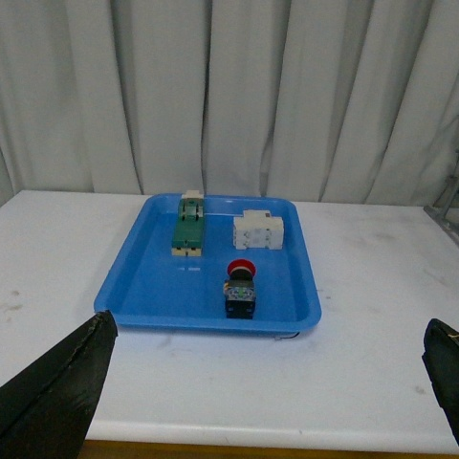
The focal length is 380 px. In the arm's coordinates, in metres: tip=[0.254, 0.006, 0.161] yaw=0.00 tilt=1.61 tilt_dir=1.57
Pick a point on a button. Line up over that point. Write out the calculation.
Button: pixel (239, 288)
Where the gripper would land: below the image
Offset right in the image ~ 0.011 m
Offset up in the image ~ 0.302 m
Image right, in the arm's axes = (cos(yaw), sin(yaw)) = (cos(0.00), sin(0.00)) = (1.000, 0.000)
Image up, in the arm's axes = (-sin(yaw), cos(yaw)) = (0.000, 1.000)
Move = offset right * image right + offset up * image up = 0.011 * (1.000, 0.000) + 0.302 * (0.000, 1.000) = (0.011, 0.302) m
Target = tip + move = (0.254, 0.006) + (0.011, 0.302) = (0.265, 0.308) m
Length of the move = sqrt(0.011**2 + 0.302**2) = 0.302 m
Lined up already (within 0.02 m)? 0.302 >= 0.02, so no
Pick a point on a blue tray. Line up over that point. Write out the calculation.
Blue tray: pixel (154, 288)
Where the gripper would land: below the image
Offset right in the image ~ -0.101 m
Offset up in the image ~ 0.339 m
Image right, in the arm's axes = (cos(yaw), sin(yaw)) = (cos(0.00), sin(0.00)) = (1.000, 0.000)
Image up, in the arm's axes = (-sin(yaw), cos(yaw)) = (0.000, 1.000)
Move = offset right * image right + offset up * image up = -0.101 * (1.000, 0.000) + 0.339 * (0.000, 1.000) = (-0.101, 0.339) m
Target = tip + move = (0.254, 0.006) + (-0.101, 0.339) = (0.153, 0.345) m
Length of the move = sqrt((-0.101)**2 + 0.339**2) = 0.354 m
Lined up already (within 0.02 m)? 0.354 >= 0.02, so no
